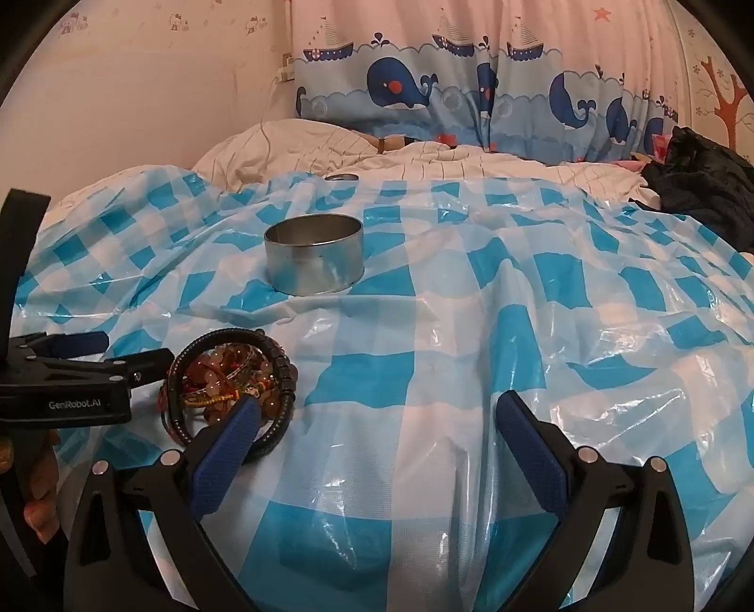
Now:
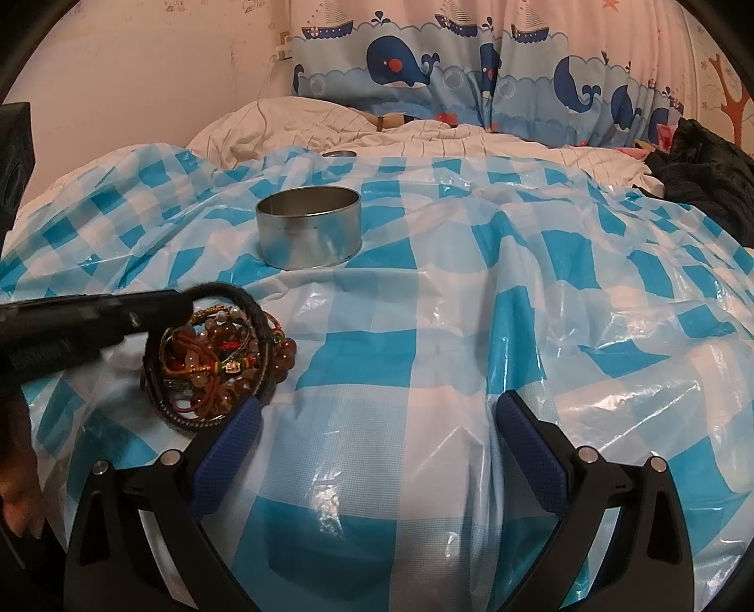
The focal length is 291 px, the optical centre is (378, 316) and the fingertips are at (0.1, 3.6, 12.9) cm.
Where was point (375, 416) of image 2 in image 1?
[374, 430]
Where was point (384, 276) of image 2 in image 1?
[385, 303]
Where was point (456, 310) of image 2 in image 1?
[451, 333]
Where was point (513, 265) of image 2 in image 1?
[510, 286]
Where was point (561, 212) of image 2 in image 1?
[553, 234]
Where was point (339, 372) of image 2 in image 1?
[343, 391]
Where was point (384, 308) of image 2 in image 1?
[385, 332]
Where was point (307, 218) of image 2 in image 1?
[313, 247]
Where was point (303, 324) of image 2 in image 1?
[311, 346]
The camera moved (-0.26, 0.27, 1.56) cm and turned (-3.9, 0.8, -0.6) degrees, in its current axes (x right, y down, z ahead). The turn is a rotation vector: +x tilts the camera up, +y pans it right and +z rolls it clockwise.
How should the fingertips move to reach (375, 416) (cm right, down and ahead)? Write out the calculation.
Same point in image 1: (374, 430)
Lens distortion: small
Corrected for the turn = (374, 430) rotated by (3.9, -0.8, 0.6) degrees = (369, 408)
Parallax in y = 408 − 416 = -8 px, too small to triangulate
Depth ≈ 11.1 cm
Right of the camera ≈ -0.1 cm
Down from the camera ≈ 4.0 cm
Offset = (right, down, depth) − fingertips = (-0.1, 4.0, 11.1) − (0.1, 3.6, 12.9) = (-0.2, 0.4, -1.8) cm
Between the fingers? yes
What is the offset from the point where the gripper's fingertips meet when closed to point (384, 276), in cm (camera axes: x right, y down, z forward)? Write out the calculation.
Same point in image 1: (385, 303)
Lens distortion: small
Corrected for the turn = (385, 303) rotated by (3.9, -0.8, 0.6) degrees = (381, 283)
Parallax in y = 283 − 276 = 7 px, too small to triangulate
Depth ≈ 19.2 cm
Right of the camera = (x − centre x) × depth / focal length = (384 − 378) × 19.2 / 291 = 0.4 cm
Down from the camera = (y − centre y) × depth / focal length = (276 − 316) × 19.2 / 291 = -2.6 cm
Offset = (right, down, depth) − fingertips = (0.4, -2.6, 19.2) − (0.1, 3.6, 12.9) = (0.3, -6.2, 6.3) cm
Between the fingers? no
